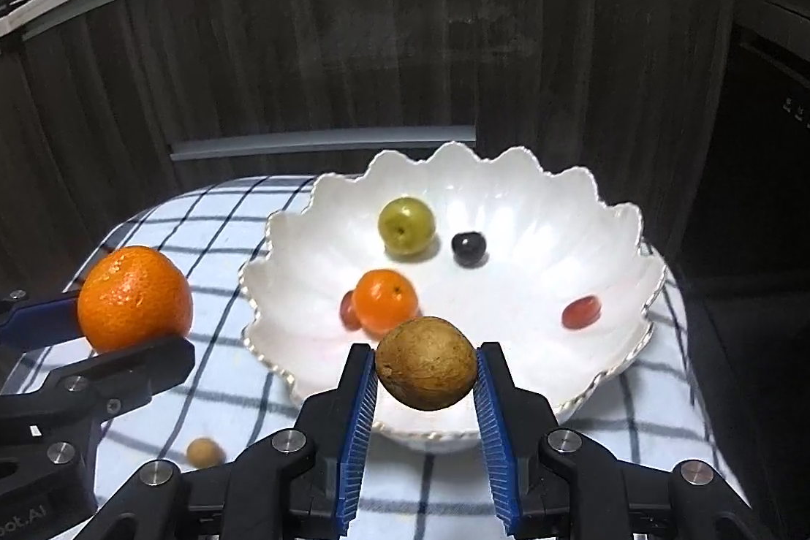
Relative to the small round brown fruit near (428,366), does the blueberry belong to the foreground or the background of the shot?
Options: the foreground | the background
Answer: the background
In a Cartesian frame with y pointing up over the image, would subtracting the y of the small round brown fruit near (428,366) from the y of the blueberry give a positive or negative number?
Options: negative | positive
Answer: positive
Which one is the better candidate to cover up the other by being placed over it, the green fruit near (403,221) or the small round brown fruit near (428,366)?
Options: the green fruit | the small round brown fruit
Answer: the green fruit
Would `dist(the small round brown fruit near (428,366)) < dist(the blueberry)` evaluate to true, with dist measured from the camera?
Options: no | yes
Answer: yes
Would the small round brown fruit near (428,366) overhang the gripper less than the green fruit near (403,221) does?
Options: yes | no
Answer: yes
